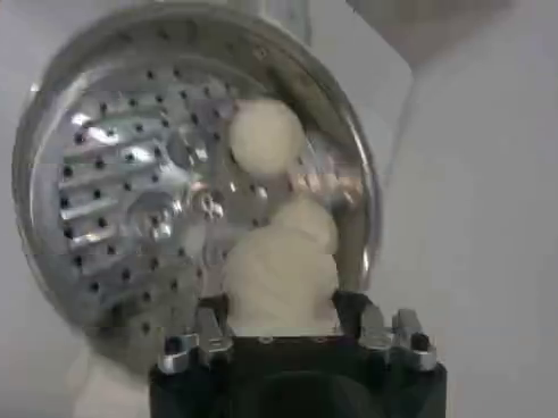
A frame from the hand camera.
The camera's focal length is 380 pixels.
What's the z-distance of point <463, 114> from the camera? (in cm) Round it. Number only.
64
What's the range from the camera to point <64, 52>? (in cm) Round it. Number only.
24
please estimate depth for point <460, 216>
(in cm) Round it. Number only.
53
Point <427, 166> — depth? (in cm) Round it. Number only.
63
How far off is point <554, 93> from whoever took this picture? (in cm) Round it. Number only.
53
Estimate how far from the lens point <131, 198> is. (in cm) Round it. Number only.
31
